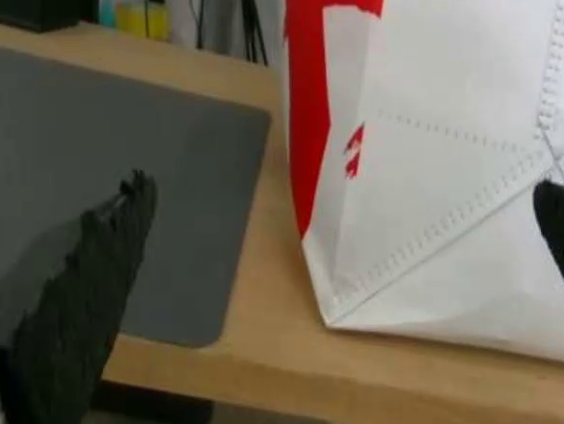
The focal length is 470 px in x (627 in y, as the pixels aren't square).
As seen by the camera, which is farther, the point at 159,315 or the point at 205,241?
the point at 205,241

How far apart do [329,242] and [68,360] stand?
0.618 ft

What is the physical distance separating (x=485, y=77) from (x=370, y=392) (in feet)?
0.44

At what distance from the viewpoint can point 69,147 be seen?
404 millimetres

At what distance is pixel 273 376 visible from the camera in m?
0.24

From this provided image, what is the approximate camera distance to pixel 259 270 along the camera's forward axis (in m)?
0.31

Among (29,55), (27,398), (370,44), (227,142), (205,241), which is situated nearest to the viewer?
(27,398)

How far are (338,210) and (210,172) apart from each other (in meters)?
0.19

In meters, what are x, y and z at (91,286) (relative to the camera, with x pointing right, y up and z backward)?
(-0.037, -0.011, -0.094)

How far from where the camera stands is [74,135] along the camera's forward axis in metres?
0.42

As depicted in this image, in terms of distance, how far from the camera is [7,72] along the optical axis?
52.0cm

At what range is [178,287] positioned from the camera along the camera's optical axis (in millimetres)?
279

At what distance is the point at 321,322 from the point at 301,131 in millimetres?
87

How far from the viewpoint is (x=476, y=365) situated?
26.4 centimetres

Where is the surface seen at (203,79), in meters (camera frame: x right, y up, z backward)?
(-0.110, 0.140, -0.660)

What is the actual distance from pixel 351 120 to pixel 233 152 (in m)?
0.24

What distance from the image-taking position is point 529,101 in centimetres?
22.3

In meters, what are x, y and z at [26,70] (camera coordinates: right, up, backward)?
(-0.286, 0.119, -0.537)

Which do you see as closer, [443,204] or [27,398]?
[27,398]

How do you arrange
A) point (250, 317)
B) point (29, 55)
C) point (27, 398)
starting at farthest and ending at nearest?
point (29, 55) → point (250, 317) → point (27, 398)

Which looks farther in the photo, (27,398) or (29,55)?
(29,55)

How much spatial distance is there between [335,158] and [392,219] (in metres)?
0.04

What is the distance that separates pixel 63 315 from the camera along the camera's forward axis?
0.09 metres
